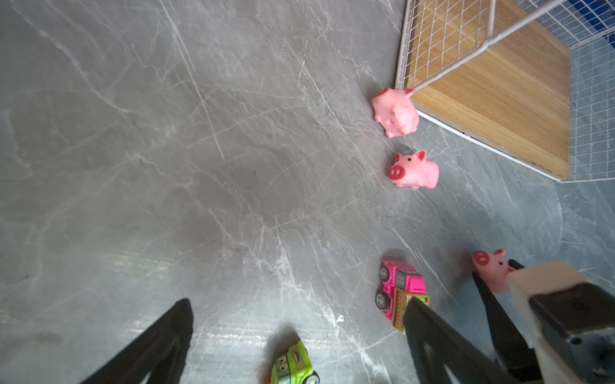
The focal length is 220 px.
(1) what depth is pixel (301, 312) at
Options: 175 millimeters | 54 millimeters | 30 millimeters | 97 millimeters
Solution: 175 millimeters
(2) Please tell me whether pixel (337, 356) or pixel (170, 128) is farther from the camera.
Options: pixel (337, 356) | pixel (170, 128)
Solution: pixel (337, 356)
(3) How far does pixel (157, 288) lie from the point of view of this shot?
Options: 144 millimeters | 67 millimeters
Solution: 144 millimeters
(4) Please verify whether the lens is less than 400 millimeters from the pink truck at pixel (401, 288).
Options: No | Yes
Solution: Yes
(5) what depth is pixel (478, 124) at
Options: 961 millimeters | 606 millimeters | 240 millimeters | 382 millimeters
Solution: 240 millimeters
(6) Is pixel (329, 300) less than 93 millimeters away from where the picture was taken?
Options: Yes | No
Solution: No
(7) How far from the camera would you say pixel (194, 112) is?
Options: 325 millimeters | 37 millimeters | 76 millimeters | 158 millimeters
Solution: 158 millimeters
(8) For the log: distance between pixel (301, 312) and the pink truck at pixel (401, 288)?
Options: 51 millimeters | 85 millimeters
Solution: 85 millimeters
